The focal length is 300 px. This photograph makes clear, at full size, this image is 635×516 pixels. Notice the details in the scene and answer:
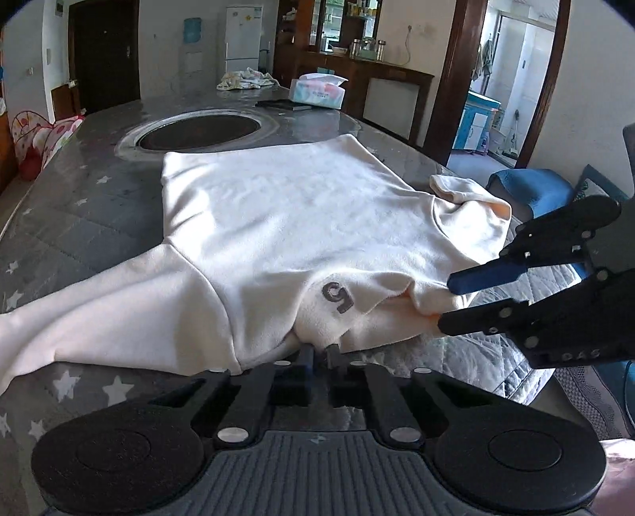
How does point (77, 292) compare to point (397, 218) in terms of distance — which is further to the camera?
point (397, 218)

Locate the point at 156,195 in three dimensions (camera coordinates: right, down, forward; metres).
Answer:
(-0.182, -0.093, 0.284)

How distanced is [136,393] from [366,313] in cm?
14.8

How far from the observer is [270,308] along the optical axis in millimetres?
166

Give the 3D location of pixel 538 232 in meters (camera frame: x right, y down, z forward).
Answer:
(0.153, -0.033, 0.163)

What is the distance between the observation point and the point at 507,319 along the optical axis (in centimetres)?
13.5

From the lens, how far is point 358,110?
8.223 ft

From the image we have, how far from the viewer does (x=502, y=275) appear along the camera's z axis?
0.17 meters

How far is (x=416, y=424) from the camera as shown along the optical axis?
63 millimetres

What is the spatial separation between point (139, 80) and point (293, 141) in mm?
4220

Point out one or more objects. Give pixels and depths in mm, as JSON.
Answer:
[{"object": "cream sweatshirt", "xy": [294, 222], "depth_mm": 256}, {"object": "grey star-print table cover", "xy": [79, 206], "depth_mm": 263}, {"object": "crumpled cloth", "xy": [246, 78], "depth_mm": 817}, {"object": "tissue pack", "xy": [318, 93], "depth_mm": 586}]

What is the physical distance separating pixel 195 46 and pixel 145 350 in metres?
4.44

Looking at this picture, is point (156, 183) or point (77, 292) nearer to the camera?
point (77, 292)

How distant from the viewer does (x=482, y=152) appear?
2817mm

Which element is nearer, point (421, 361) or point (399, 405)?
point (399, 405)

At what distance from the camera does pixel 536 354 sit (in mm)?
113

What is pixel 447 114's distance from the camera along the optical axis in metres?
1.86

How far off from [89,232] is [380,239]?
289 mm
